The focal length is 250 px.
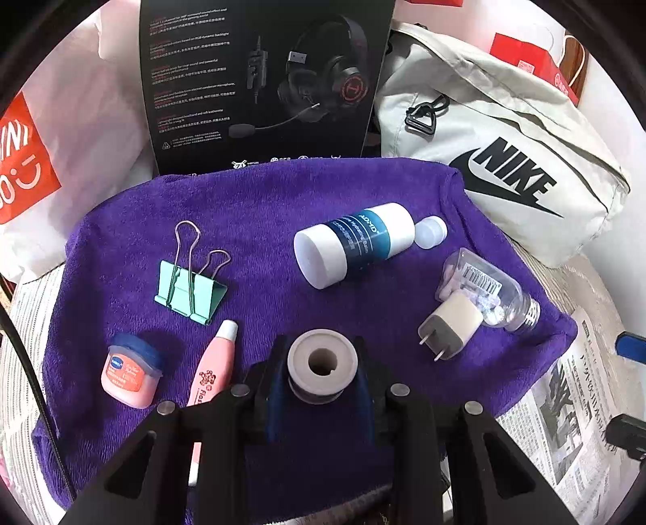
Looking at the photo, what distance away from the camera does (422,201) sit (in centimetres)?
21.2

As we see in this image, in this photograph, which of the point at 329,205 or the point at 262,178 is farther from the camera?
the point at 329,205

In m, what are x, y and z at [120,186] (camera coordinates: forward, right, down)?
(0.151, -0.171, -0.081)

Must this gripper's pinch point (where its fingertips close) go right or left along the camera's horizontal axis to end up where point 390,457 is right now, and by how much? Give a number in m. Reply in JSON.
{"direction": "right", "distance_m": 0.036}

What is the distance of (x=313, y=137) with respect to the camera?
208 mm

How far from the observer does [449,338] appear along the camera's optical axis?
0.393 feet

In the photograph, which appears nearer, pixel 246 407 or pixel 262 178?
pixel 246 407

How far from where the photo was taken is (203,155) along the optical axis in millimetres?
187

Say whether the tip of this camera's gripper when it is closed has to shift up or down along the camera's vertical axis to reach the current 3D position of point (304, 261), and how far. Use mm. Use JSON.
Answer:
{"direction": "up", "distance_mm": 46}

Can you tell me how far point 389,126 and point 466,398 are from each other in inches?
10.03

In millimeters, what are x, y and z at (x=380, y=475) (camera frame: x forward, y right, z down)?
(91, 30, 96)

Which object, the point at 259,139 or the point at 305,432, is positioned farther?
the point at 259,139

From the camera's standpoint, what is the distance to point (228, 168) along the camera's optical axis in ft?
0.680

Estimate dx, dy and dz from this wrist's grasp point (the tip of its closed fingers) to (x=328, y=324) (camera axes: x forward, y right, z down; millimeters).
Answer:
(9, 5, -10)

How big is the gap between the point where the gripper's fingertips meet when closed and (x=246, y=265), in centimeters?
7.0

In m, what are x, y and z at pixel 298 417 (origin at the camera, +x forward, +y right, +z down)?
(0.107, -0.010, 0.067)

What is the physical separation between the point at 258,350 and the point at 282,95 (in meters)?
0.197

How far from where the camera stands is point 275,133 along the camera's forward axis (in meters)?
0.194

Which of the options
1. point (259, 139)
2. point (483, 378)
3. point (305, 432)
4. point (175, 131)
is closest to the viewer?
point (305, 432)

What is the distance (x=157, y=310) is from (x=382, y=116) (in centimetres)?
27.0

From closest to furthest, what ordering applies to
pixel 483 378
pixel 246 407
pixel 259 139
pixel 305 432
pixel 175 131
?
pixel 246 407 < pixel 305 432 < pixel 483 378 < pixel 175 131 < pixel 259 139

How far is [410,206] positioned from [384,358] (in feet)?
0.481

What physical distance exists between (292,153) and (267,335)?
6.88 inches

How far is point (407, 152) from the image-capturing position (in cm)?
22.8

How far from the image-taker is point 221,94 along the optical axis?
14.8 cm

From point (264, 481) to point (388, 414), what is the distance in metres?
0.071

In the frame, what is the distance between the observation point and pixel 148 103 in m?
0.126
